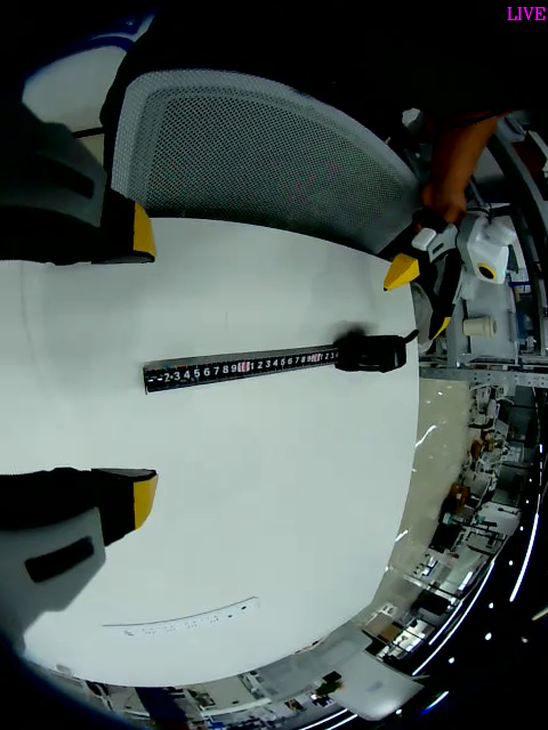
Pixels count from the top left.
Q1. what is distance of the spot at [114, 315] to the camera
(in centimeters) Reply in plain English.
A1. The spot at [114, 315] sits about 19.6 centimetres away.

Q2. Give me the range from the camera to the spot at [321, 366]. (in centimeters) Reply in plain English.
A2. It's roughly 31.7 centimetres from the lens.

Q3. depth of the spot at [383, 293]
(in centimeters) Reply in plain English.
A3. The spot at [383, 293] sits about 38.8 centimetres away.

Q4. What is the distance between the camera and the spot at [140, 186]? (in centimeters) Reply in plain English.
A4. 17.4 centimetres, roughly.

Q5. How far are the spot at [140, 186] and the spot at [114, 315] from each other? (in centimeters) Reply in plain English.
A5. 14.3 centimetres or so.

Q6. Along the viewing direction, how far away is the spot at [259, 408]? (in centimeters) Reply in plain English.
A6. 27.5 centimetres from the camera.

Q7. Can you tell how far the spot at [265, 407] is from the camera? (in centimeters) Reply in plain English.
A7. It's about 27.8 centimetres away.

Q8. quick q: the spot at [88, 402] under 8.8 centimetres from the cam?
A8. No.

